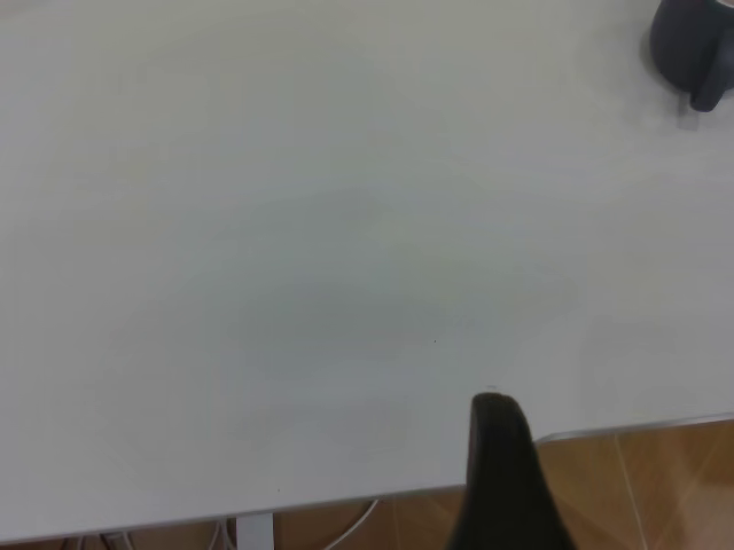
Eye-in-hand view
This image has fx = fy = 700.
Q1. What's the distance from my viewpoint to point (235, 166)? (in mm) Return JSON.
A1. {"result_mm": 541}

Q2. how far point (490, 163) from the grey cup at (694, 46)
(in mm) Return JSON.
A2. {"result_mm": 157}

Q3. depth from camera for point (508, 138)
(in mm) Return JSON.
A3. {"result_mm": 542}

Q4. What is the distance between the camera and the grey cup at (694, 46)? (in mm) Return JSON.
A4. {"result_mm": 489}

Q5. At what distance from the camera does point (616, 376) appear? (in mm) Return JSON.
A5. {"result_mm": 457}

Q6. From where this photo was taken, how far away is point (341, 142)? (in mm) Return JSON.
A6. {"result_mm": 547}

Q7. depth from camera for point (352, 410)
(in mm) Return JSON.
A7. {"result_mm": 454}

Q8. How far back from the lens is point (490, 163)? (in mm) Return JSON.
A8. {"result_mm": 533}

